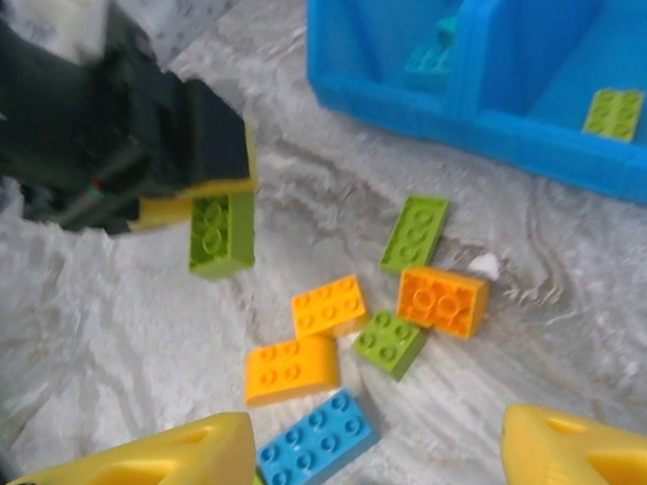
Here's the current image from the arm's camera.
Seen through the back of a slide of this image, which side holds the lime green lego at pixel 616,109, right or left? left
Between the blue brick at pixel 336,432 and the lime green lego at pixel 616,109, which would min() with key set to pixel x return, the blue brick at pixel 336,432 or the lime green lego at pixel 616,109? the blue brick
Would light from a torch held at the blue brick at pixel 336,432 have to travel left or right across the picture to reach the orange lego at pixel 444,300? right
If the photo were read like a map with north at the top, which of the orange brick at pixel 330,311 or the blue brick at pixel 336,432 would be further north? the orange brick
If a hand at the photo's centre retreats from the orange lego at pixel 444,300, does it go right or left? left
